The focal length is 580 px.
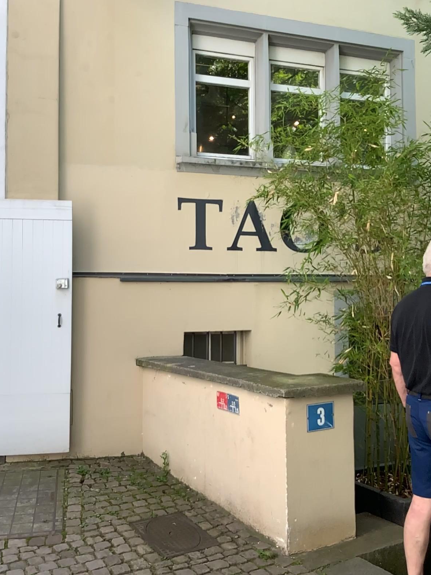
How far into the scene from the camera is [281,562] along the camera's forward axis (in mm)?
3227

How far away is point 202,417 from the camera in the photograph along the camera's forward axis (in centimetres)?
423

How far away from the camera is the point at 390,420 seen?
4278mm

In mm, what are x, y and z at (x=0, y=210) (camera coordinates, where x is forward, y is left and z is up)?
(4735, 1744, 627)

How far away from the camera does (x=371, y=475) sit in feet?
14.2

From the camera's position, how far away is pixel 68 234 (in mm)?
4834

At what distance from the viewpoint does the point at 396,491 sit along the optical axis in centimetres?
420

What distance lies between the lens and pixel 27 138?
4.96 metres

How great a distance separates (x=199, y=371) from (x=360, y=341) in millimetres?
1219

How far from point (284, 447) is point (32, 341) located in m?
2.36

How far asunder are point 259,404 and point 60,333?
6.50ft

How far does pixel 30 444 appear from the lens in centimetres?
475

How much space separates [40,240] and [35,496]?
1.96m

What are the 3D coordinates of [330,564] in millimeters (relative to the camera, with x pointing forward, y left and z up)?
(3220, -626, -1509)

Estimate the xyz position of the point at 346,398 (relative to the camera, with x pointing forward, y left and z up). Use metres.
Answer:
(3.59, -0.80, -0.68)

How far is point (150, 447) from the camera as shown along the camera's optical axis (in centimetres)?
501

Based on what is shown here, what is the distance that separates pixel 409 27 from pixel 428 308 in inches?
48.3
